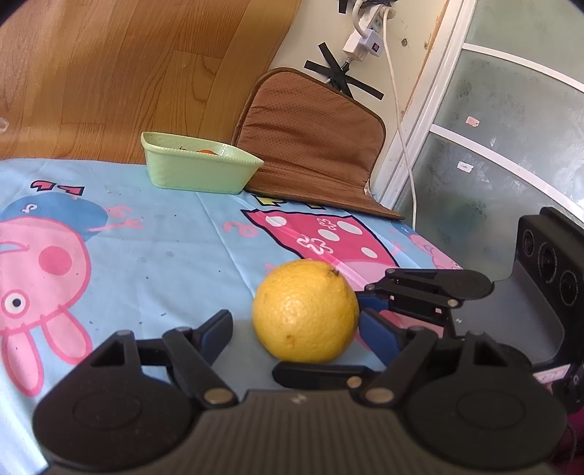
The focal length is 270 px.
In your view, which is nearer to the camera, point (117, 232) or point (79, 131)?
point (117, 232)

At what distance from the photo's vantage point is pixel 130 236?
198mm

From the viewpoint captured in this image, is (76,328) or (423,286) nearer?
(76,328)

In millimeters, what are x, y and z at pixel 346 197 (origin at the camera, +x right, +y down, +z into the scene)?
(99, -112, 556)

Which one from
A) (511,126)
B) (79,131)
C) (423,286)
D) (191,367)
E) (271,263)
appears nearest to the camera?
(191,367)

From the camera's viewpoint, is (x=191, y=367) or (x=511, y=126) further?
(x=511, y=126)

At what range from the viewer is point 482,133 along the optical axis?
0.482m

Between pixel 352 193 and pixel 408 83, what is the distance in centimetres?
36.1

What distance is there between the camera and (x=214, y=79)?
38.5cm

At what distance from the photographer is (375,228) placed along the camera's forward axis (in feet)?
1.477

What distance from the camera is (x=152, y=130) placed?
1.273ft

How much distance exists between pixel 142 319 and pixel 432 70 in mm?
800

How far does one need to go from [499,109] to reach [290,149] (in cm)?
50.2

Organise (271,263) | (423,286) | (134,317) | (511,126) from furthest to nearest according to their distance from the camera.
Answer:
1. (511,126)
2. (271,263)
3. (423,286)
4. (134,317)

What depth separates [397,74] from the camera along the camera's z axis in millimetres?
557

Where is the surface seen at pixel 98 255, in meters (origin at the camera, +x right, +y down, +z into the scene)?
(-0.150, 0.003, 0.164)

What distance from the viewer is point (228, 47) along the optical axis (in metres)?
0.349

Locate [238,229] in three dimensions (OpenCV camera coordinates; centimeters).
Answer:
(-6.2, -2.2, 27.6)

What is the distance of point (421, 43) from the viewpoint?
517 mm

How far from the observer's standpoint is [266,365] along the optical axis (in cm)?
14.8

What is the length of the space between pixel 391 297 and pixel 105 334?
184 mm

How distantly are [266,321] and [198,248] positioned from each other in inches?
4.53

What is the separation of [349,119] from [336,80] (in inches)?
3.79
